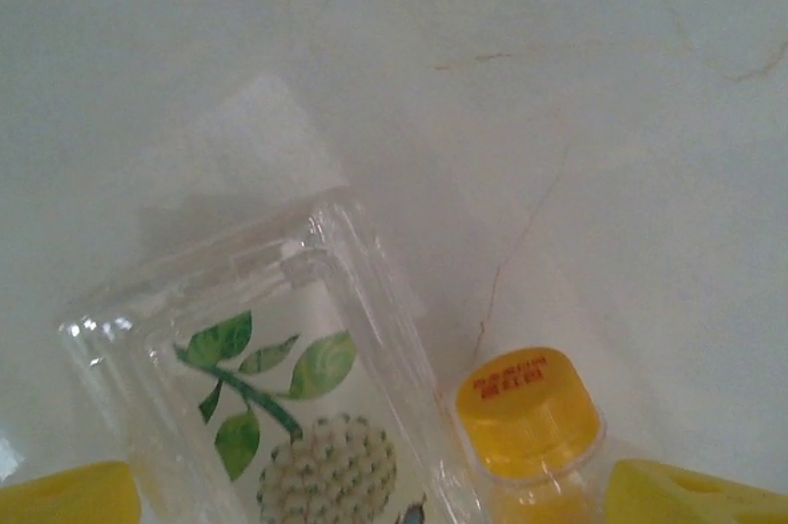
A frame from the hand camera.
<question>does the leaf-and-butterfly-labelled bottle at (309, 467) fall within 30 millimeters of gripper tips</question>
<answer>yep</answer>
